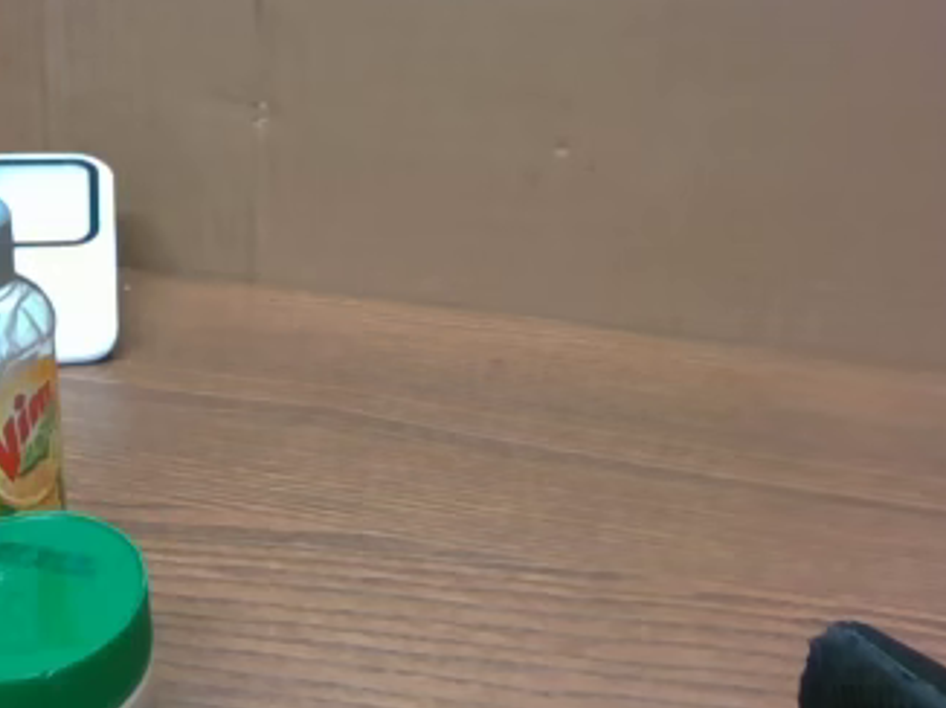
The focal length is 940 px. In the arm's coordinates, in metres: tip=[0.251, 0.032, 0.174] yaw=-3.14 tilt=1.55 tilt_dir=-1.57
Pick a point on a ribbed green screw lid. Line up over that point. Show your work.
Ribbed green screw lid: at (24, 596)
Spot straight below the gripper: below the image
Error right in the image ≈ -0.081 m
Error up in the image ≈ 0.119 m
Image right, in the arm's axes = (cos(yaw), sin(yaw)) = (cos(-3.14), sin(-3.14)) = (-1.000, -0.002)
Image up, in the arm's axes = (-sin(yaw), cos(yaw)) = (0.002, -1.000)
Move = error right × image right + error up × image up = -0.081 × (-1.000, -0.002) + 0.119 × (0.002, -1.000) = (0.081, -0.119) m
Goal = tip + move = (0.251, 0.032) + (0.081, -0.119) = (0.332, -0.087) m
Length of the move = √(0.081² + (-0.119)²) = 0.144 m
Lined up to begin with (within 0.02 m)? 0.144 ≥ 0.02, so no
